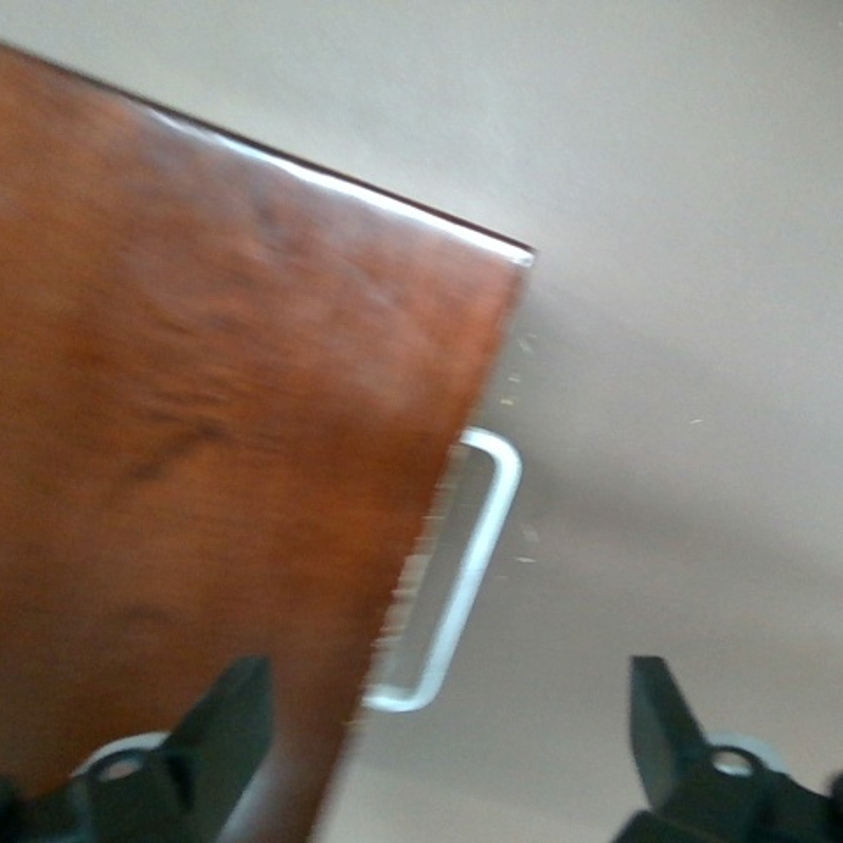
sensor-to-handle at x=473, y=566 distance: 53cm.
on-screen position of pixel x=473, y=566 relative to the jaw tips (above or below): Above.
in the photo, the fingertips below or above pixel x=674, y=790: Above.
